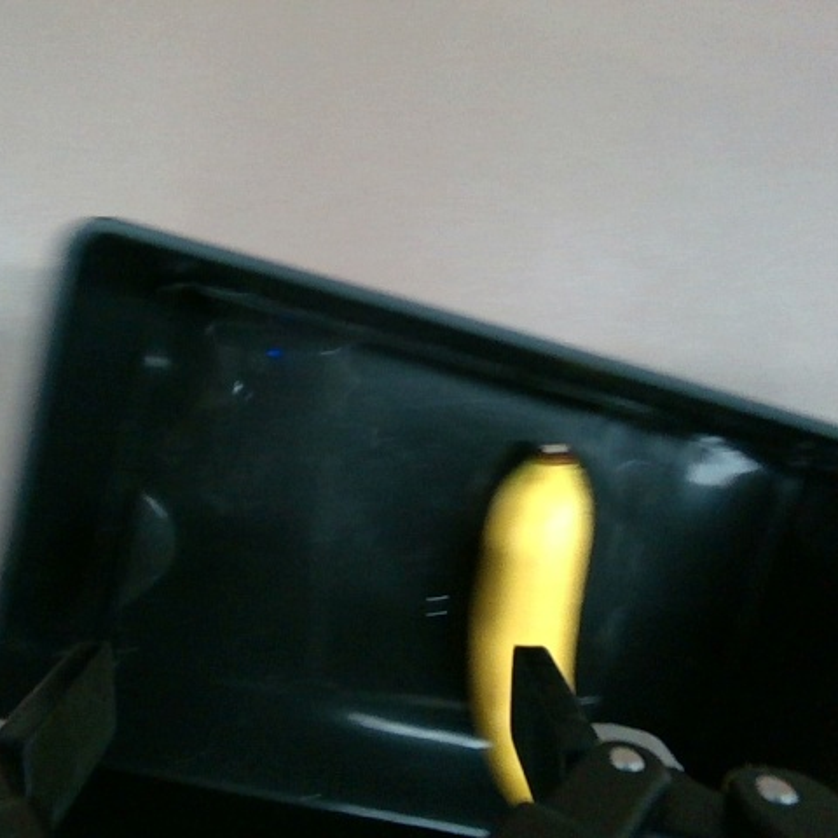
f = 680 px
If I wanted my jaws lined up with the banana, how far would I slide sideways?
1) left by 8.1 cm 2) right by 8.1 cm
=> 2
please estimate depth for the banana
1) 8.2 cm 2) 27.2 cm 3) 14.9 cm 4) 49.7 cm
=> 2
